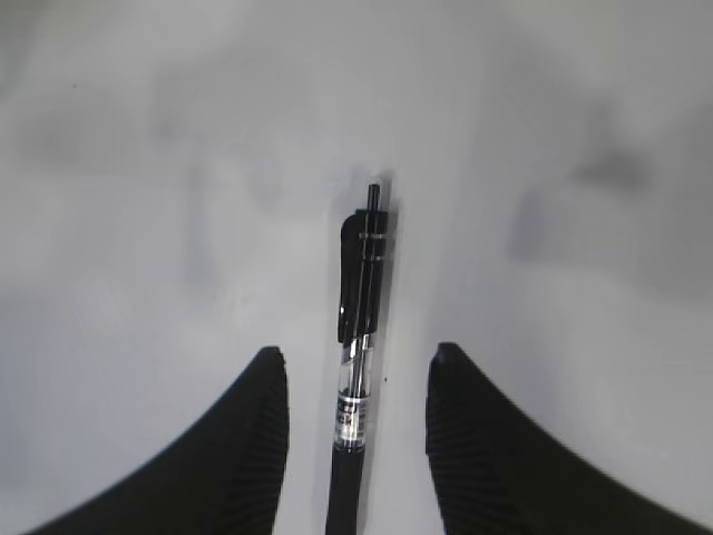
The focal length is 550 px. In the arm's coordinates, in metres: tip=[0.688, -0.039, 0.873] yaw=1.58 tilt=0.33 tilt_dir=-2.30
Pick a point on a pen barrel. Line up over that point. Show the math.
Pen barrel: pixel (348, 463)
Going straight down, the gripper lands at: (402, 274)
Error right in the image ≈ -0.017 m
Error up in the image ≈ -0.068 m
Image right, in the arm's axes = (cos(yaw), sin(yaw)) = (cos(1.58), sin(1.58)) = (-0.009, 1.000)
Image up, in the arm's axes = (-sin(yaw), cos(yaw)) = (-1.000, -0.009)
Move = error right × image right + error up × image up = -0.017 × (-0.009, 1.000) + (-0.068) × (-1.000, -0.009) = (0.068, -0.016) m
Target = tip + move = (0.688, -0.039) + (0.068, -0.016) = (0.756, -0.055) m
Distance to move = √(0.068² + (-0.016)²) = 0.070 m
Already lined up (within 0.02 m)? 0.070 ≥ 0.02, so no
